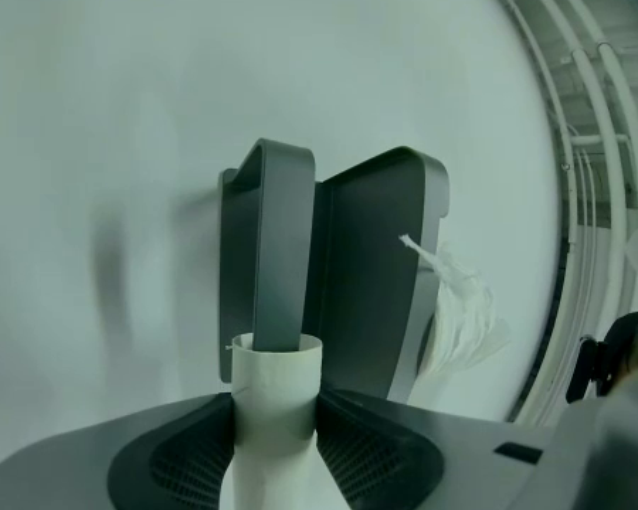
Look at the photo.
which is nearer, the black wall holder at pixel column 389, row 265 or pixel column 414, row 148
The black wall holder at pixel column 389, row 265

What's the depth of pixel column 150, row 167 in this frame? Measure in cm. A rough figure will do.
10 centimeters

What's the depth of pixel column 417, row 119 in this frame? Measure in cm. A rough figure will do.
22 centimeters

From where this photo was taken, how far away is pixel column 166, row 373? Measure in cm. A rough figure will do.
11 centimeters

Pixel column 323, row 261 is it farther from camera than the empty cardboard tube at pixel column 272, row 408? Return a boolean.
True

